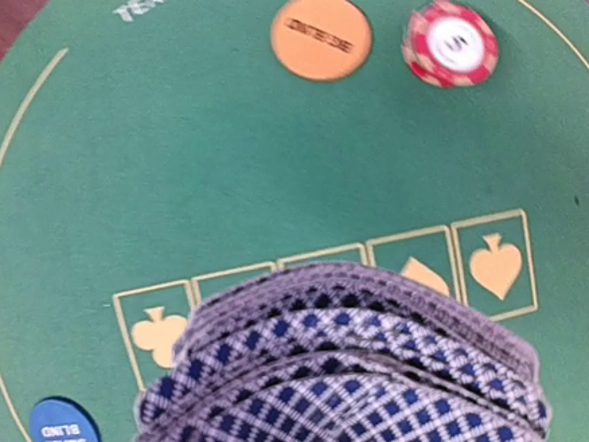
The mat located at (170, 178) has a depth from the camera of 0.229 metres.
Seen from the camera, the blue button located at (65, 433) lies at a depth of 0.227 metres.
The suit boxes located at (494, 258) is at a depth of 0.225 metres.
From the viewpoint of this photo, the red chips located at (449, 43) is 0.192 metres away.
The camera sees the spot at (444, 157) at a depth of 0.225 metres.
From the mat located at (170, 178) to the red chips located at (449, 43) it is 0.151 metres.
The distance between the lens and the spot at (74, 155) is 0.230 metres.
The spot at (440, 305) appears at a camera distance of 0.061 metres.
